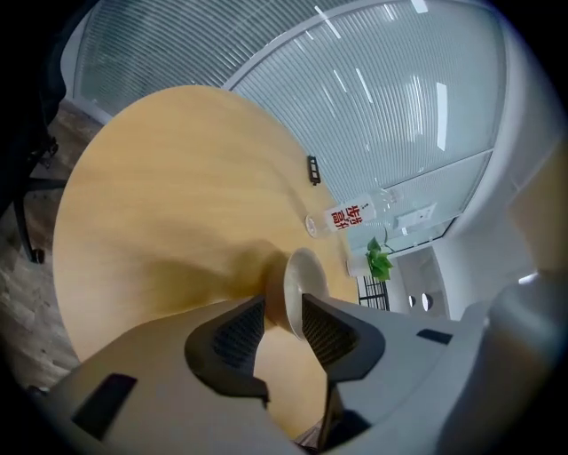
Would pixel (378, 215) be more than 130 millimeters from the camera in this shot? yep
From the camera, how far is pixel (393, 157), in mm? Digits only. 664
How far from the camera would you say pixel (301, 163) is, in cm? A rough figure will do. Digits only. 49
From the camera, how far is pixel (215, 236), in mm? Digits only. 131
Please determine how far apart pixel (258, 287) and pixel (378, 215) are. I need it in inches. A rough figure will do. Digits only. 11
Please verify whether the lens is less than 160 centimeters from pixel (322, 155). yep
